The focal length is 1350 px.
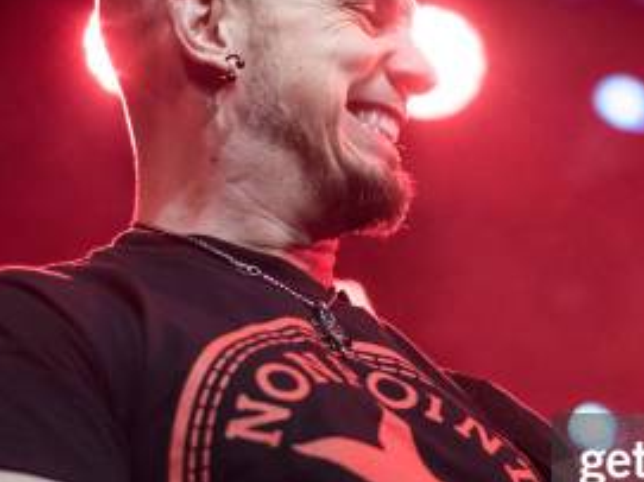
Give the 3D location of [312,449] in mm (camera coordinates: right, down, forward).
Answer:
(-12, 271, 1744)

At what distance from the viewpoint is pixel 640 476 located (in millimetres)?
3089

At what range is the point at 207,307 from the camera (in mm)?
1988

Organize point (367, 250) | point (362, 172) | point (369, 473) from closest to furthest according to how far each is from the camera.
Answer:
point (369, 473)
point (362, 172)
point (367, 250)

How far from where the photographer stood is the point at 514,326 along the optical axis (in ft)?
14.2

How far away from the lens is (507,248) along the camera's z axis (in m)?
4.38

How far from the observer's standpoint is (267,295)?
6.91ft

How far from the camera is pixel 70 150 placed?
4424 millimetres

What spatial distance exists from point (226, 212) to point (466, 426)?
2.02 ft

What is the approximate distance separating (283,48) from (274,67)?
39 mm

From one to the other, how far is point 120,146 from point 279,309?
8.18 feet

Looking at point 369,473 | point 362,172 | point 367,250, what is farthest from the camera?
point 367,250

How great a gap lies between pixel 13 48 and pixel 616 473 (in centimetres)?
243

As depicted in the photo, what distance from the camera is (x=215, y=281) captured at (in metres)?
2.08

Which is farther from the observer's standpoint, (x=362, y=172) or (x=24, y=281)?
(x=362, y=172)

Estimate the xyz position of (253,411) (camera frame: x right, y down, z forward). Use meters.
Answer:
(-0.09, 0.22, 1.77)

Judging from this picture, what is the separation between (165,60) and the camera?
2599mm

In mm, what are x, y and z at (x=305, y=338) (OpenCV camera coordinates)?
(-24, 145, 2012)

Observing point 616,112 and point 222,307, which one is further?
point 616,112

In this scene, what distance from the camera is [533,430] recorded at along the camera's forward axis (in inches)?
90.1

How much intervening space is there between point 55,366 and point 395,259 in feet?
8.98

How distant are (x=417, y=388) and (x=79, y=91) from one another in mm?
2621

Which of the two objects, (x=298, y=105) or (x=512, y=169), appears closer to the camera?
(x=298, y=105)
